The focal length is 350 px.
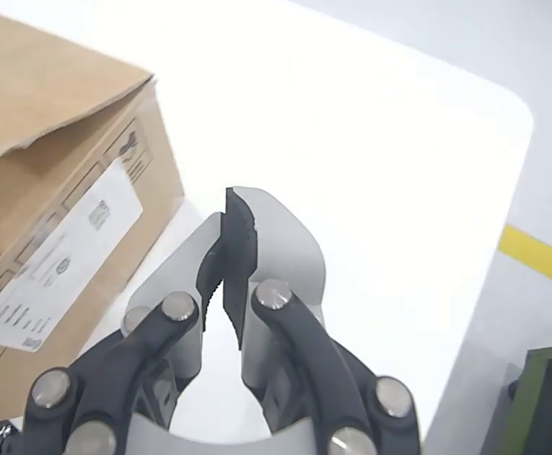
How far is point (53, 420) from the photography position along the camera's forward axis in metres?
0.060

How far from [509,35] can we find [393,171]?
155.3 centimetres

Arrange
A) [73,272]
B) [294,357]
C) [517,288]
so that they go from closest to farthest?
[294,357], [73,272], [517,288]

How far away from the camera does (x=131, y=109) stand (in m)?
0.198

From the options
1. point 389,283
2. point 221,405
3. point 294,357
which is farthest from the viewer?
point 389,283

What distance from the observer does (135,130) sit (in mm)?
214

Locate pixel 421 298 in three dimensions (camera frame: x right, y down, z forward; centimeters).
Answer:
(13.2, 6.7, 33.7)

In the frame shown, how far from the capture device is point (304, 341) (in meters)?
0.078

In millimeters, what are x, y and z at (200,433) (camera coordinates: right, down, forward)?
(-62, 167, 275)

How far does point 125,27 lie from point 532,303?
116.7 cm

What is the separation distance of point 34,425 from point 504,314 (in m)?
1.140

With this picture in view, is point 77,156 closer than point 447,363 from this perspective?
Yes

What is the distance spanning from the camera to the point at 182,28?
1.500ft

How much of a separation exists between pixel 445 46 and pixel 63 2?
4.609ft

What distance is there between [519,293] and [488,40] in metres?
1.057

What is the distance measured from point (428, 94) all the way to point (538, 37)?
5.009 ft

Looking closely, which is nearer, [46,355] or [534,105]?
[46,355]

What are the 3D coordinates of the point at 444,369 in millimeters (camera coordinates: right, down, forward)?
(143, 123, 314)

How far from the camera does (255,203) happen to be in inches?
4.36

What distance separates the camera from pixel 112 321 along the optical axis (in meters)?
0.301

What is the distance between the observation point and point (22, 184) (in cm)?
17.3

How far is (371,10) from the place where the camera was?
1.444 metres
